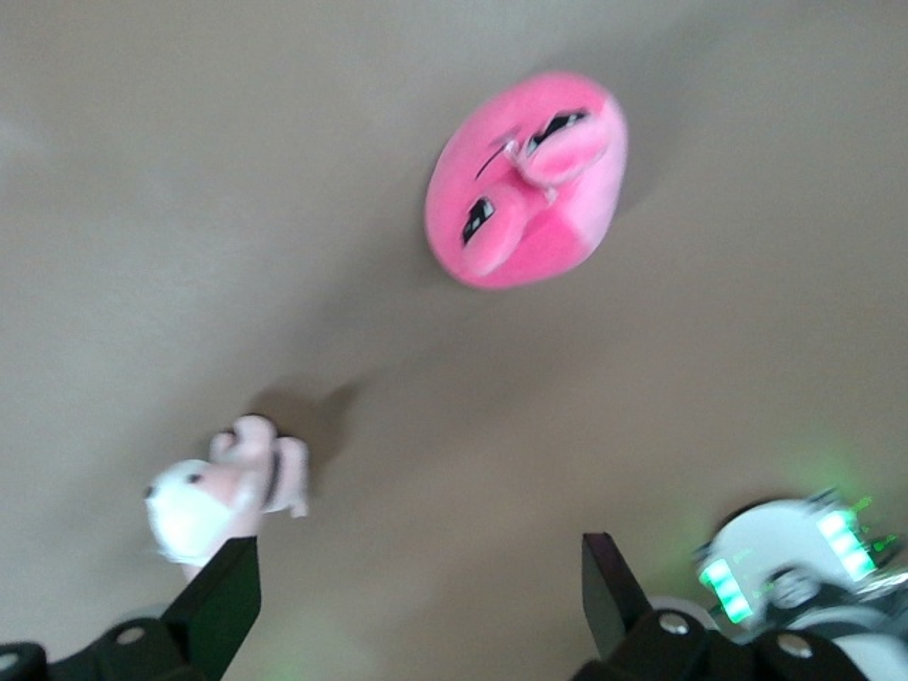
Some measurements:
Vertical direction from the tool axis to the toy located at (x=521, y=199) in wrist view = up
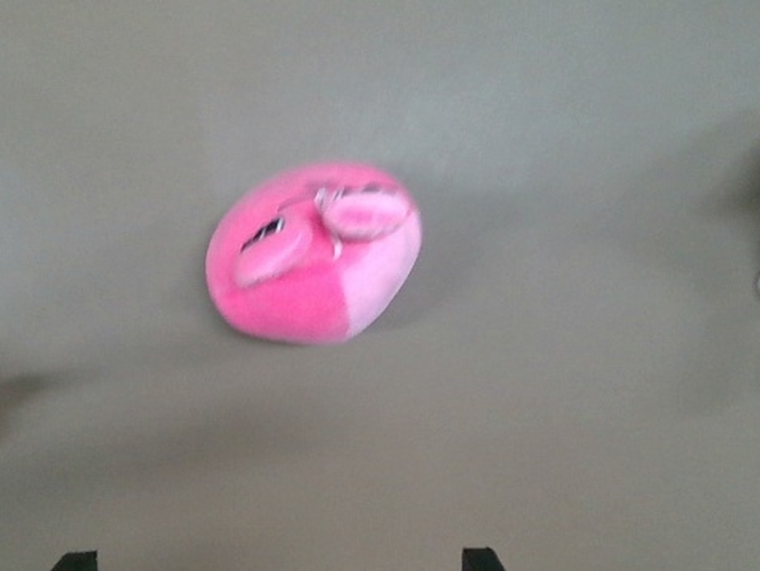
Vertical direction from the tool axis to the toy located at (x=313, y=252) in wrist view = up
